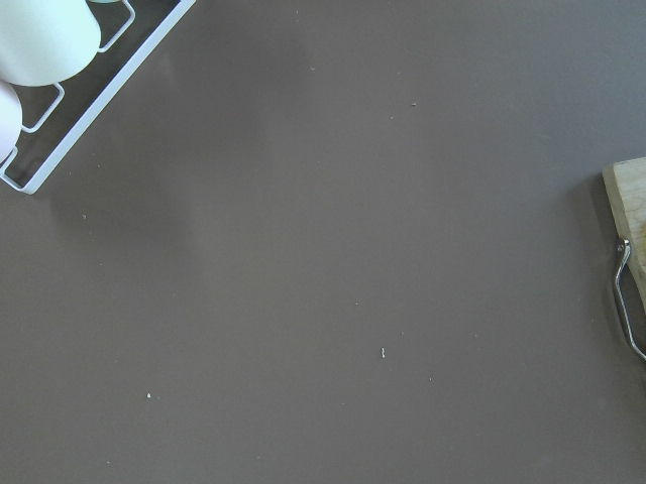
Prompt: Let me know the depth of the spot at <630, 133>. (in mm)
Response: 396 mm.

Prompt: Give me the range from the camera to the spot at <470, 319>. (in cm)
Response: 37.8 cm.

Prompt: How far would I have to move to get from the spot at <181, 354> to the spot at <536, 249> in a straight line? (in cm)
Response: 29.9 cm.

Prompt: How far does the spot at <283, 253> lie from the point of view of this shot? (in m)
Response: 0.380 m.

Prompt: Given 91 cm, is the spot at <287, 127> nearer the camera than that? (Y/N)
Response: Y.

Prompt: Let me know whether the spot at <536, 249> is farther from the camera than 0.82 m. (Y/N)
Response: N.

